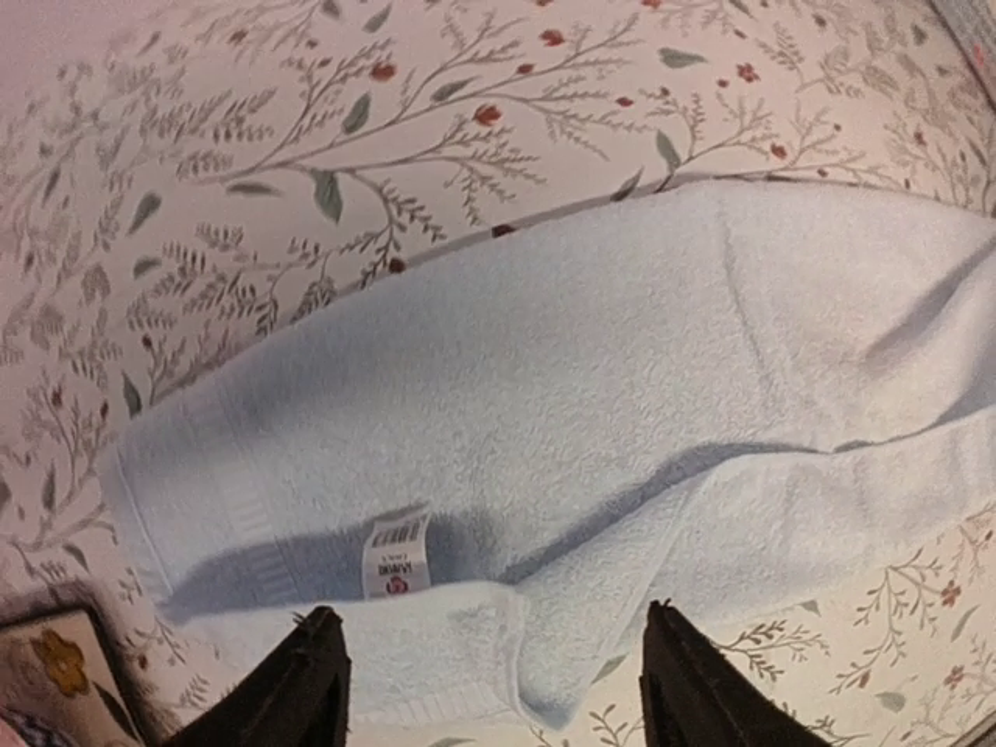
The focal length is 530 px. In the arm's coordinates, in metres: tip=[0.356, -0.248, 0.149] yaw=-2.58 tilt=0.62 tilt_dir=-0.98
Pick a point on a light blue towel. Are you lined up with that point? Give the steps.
Light blue towel: pixel (710, 397)
Going straight down, the gripper lands at: (502, 532)
Gap right in the image ≈ 0.102 m
Gap up in the image ≈ 0.061 m
Image right, in the arm's axes = (cos(yaw), sin(yaw)) = (cos(-2.58), sin(-2.58)) = (-0.846, -0.533)
Image up, in the arm's axes = (-sin(yaw), cos(yaw)) = (0.533, -0.846)
Move = gap right × image right + gap up × image up = 0.102 × (-0.846, -0.533) + 0.061 × (0.533, -0.846) = (-0.054, -0.106) m
Target = tip + move = (0.356, -0.248) + (-0.054, -0.106) = (0.302, -0.354) m
Length of the move = √((-0.054)² + (-0.106)²) = 0.119 m
Lined up (within 0.02 m)? 0.119 ≥ 0.02, so no
